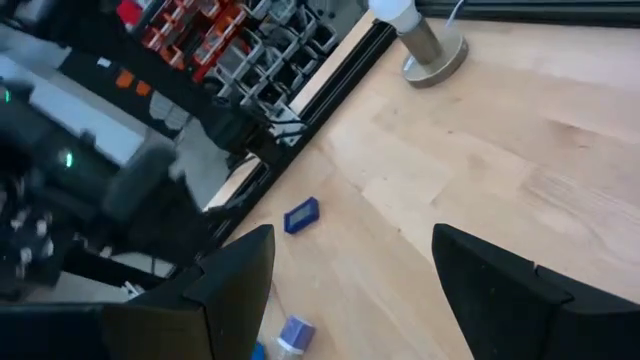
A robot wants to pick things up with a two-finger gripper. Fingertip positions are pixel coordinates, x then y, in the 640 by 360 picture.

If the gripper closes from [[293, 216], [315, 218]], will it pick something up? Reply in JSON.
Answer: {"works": false, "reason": "too_narrow"}

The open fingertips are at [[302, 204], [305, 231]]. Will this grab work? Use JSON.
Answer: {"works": true}

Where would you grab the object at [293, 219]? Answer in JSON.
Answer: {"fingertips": [[300, 201], [313, 232]]}

